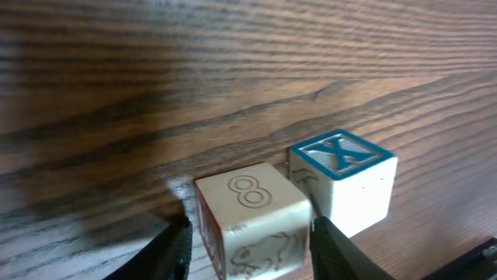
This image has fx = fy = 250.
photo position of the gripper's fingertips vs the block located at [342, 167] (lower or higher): lower
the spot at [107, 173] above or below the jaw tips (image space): above
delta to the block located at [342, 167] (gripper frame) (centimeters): 3.5 right; 2.4 up; 0.7 forward
